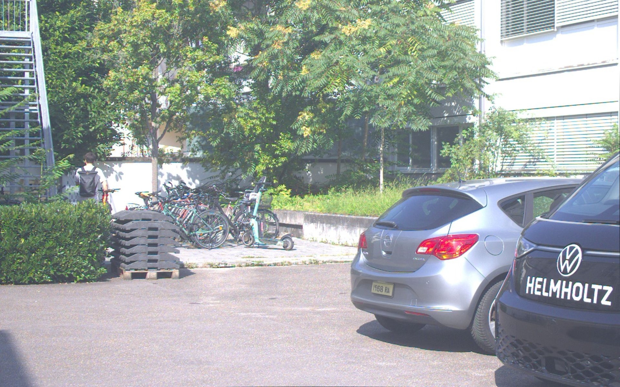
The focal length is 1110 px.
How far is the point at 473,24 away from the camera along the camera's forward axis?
2754 centimetres

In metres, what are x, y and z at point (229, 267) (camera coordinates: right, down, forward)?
(-1.27, 1.25, 17.92)

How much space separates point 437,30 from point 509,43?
1.98 meters

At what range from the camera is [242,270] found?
17597 millimetres

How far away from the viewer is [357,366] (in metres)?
8.84

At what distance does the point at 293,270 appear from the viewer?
1761 cm

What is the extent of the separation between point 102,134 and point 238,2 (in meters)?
5.74

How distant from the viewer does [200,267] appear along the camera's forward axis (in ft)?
58.2

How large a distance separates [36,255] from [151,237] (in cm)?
171

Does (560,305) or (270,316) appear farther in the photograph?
(270,316)

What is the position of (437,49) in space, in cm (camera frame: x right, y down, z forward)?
(269, -289, 2288)

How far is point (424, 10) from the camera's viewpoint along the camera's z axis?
75.6ft

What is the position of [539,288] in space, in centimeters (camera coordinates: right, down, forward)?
(151, 64, 723)

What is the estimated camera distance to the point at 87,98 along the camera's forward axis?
2794 centimetres

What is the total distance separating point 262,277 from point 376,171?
10251mm

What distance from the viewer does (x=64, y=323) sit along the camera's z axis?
11.2m

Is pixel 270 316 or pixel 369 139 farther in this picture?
pixel 369 139

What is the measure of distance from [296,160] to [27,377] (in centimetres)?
1784

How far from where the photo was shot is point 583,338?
22.0ft

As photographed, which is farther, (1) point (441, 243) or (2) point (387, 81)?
(2) point (387, 81)

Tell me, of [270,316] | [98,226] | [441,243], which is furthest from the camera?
[98,226]

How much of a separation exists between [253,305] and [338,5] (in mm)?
11677

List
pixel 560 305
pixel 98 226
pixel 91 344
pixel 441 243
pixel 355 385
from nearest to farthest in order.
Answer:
pixel 560 305 < pixel 355 385 < pixel 441 243 < pixel 91 344 < pixel 98 226
